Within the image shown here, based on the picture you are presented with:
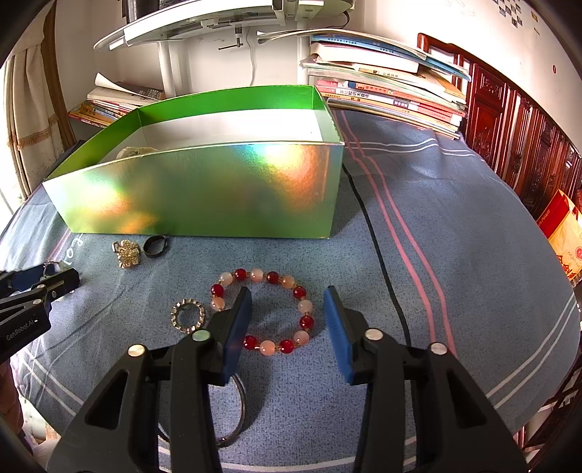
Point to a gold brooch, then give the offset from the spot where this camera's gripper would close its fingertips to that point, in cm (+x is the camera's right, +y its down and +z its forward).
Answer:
[127, 253], offset (-12.3, -2.4, 0.9)

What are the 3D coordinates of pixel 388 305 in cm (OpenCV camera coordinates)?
(6.2, 4.2, 12.4)

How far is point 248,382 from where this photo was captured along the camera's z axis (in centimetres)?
9.6

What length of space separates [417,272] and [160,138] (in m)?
0.374

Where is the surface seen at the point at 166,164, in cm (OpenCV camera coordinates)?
(-7.1, -4.2, 11.3)

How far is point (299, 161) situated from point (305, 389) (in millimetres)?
118

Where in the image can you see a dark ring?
(156, 246)

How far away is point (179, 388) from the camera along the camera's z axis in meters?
0.048

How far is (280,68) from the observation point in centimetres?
46.6

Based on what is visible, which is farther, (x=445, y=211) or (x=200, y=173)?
(x=445, y=211)

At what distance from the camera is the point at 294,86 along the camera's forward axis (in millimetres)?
242

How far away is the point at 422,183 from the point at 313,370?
22.0cm

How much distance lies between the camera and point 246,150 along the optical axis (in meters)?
0.109

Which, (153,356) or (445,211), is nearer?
(153,356)

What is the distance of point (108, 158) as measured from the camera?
214mm

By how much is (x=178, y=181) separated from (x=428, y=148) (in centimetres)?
31.7

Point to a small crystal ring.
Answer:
[187, 316]

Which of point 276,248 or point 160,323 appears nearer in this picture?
point 160,323

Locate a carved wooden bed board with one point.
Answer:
(516, 134)

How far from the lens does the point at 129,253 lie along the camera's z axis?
0.456ft

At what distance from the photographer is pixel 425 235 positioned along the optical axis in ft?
0.529
